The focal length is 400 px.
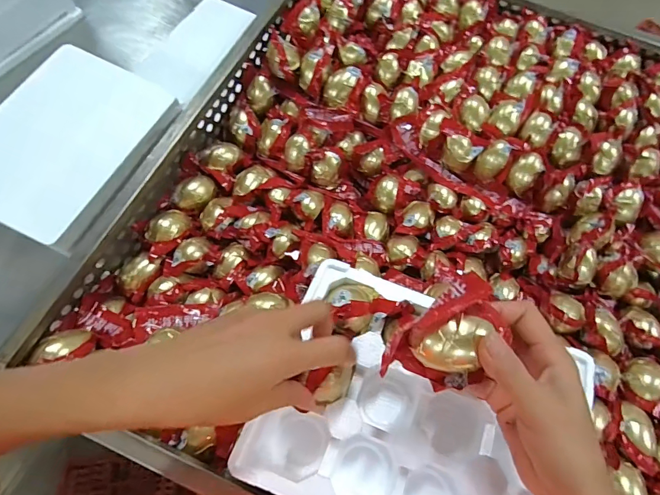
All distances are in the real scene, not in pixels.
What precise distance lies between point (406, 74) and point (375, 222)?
0.759 feet

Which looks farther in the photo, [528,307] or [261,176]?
[261,176]

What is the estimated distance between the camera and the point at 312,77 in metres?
0.598

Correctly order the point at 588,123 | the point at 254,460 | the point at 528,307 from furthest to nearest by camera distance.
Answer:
the point at 588,123
the point at 254,460
the point at 528,307

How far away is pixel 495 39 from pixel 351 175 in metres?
0.310

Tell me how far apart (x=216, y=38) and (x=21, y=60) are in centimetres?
45.3

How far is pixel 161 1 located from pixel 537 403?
120.8 centimetres

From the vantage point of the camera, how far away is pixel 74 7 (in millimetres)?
932

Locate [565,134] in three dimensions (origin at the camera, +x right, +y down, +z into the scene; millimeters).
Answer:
(340, -162, 550)

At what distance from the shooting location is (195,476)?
1.274ft

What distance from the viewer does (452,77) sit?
1.956 ft

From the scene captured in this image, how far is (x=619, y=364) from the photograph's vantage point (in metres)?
0.455

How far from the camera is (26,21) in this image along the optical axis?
88.2cm

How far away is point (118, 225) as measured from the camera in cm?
50.1

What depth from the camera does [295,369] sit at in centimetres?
26.2

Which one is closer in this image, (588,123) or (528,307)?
(528,307)

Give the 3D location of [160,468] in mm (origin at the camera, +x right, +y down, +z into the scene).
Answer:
(-155, 205, 385)

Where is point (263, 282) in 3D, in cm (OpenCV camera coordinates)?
(-8.5, 4.6, 53.5)

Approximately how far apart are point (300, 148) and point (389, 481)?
0.441m

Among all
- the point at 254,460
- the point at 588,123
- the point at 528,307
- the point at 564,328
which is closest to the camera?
the point at 528,307

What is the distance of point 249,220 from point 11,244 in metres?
0.491

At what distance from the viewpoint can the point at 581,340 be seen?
466 millimetres

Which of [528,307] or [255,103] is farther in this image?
[255,103]
